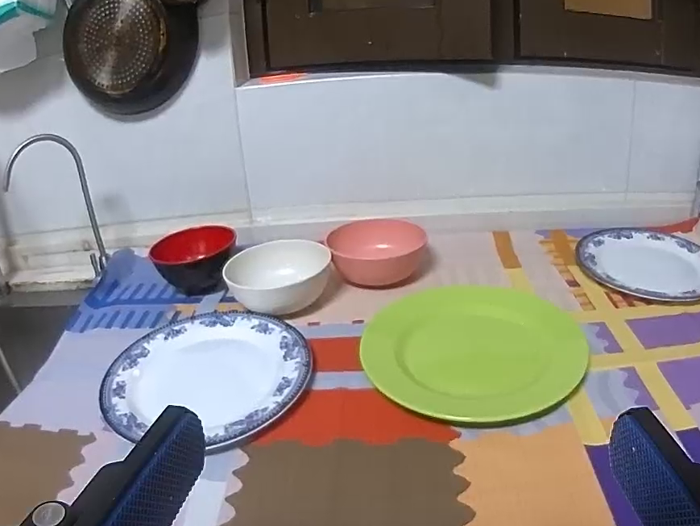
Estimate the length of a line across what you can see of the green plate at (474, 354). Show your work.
Real size ≈ 22.0 cm
Edges: (358, 355), (590, 355)
Size in pixels = 590 - 358 = 232 px
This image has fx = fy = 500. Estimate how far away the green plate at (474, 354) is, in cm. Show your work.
Distance from the camera = focal length · real size / size in pixels = 500 · 22.0 / 232 = 47.4 cm
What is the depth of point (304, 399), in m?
0.432
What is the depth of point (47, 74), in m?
0.592
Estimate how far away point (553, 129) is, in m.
0.689
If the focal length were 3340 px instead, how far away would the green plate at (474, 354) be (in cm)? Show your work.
Distance from the camera = focal length · real size / size in pixels = 3340 · 22.0 / 232 = 316.7 cm
